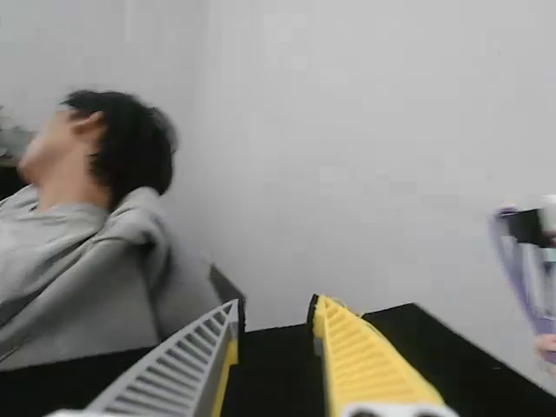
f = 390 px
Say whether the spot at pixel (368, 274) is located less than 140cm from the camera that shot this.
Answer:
yes
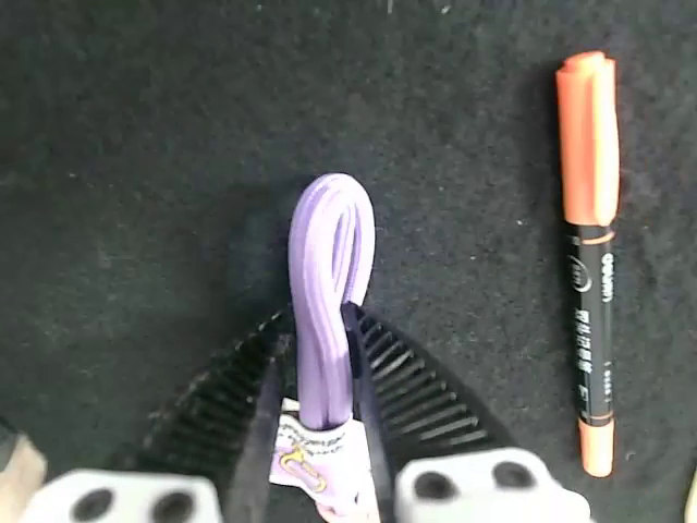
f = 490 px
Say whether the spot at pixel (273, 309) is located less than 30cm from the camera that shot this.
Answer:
yes
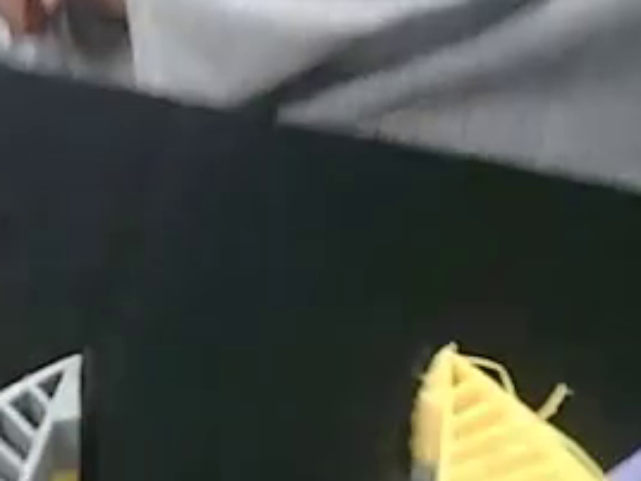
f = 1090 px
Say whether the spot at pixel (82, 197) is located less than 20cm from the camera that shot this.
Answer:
no
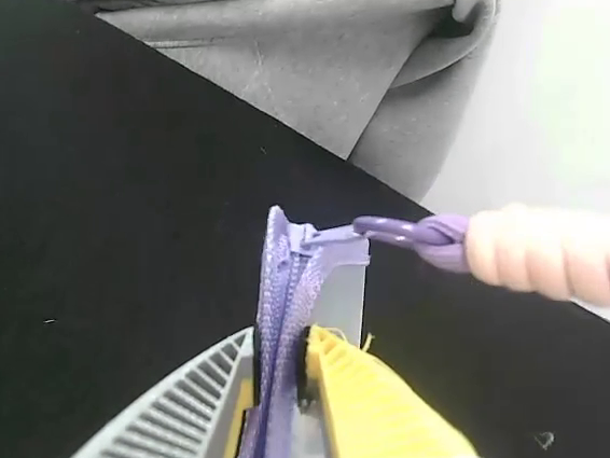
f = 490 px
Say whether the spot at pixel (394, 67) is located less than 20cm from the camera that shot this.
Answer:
no
